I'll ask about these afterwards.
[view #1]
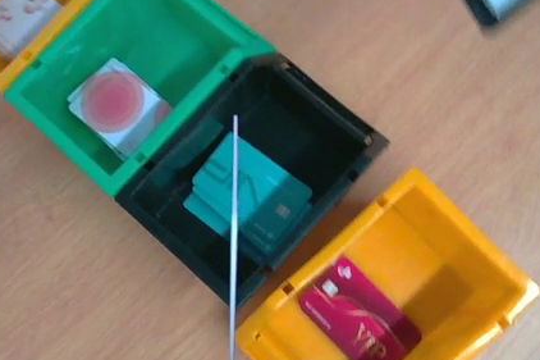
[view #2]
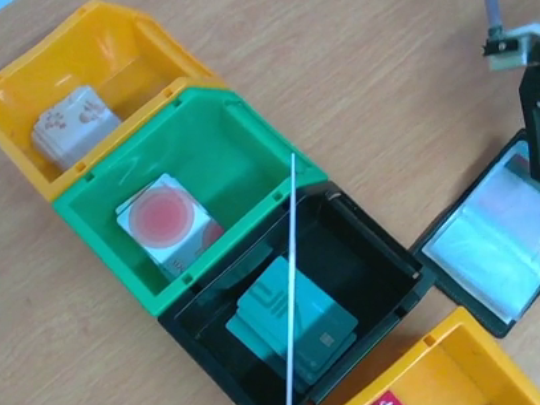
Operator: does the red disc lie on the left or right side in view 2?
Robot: left
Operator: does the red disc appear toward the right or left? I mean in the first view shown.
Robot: left
